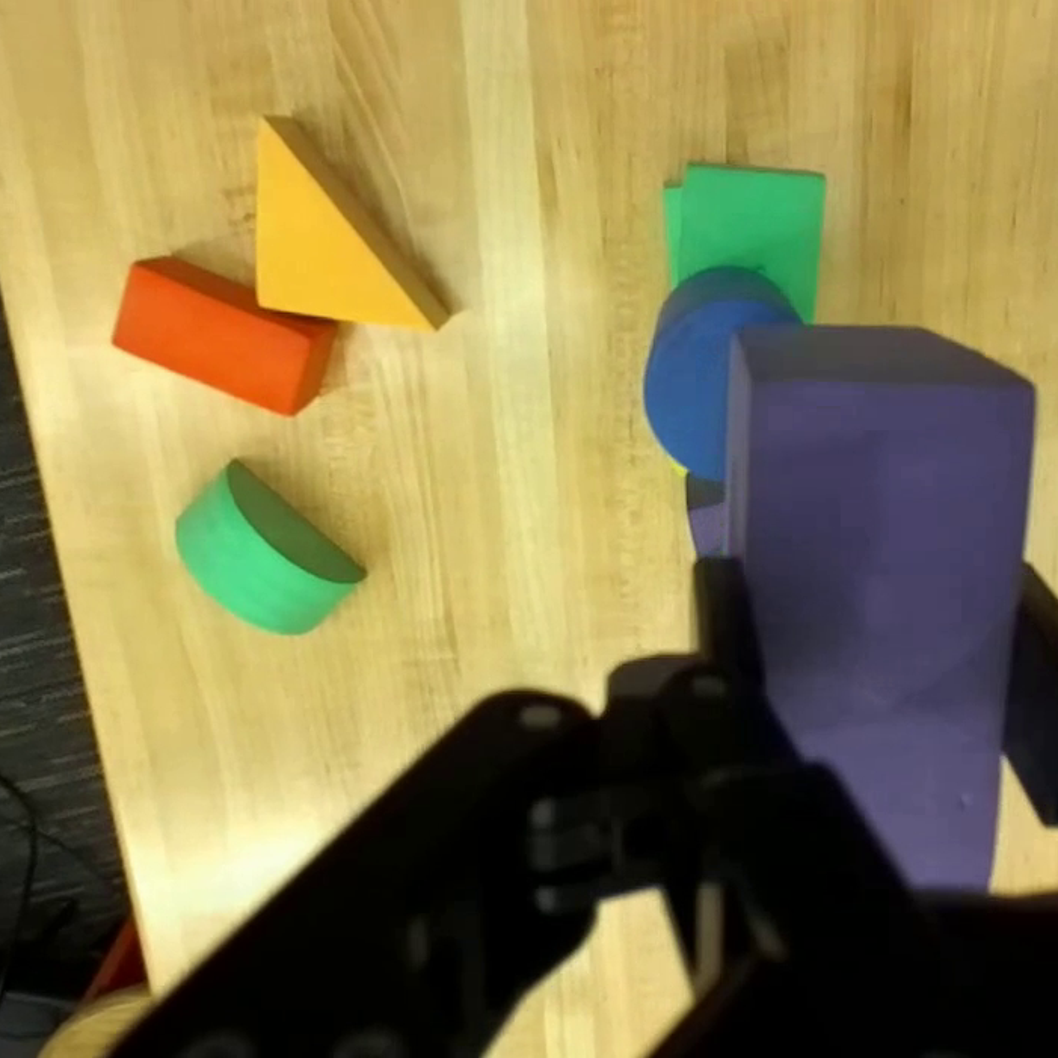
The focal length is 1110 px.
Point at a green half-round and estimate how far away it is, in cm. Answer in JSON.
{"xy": [257, 562], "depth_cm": 47.5}
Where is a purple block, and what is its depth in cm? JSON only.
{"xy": [892, 498], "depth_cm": 15.1}
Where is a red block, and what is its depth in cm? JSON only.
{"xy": [221, 332], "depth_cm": 44.5}
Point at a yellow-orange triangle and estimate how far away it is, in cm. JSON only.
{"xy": [323, 242], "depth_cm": 43.8}
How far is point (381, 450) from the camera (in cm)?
50.3
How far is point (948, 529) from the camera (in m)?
0.151
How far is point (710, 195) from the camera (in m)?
0.288
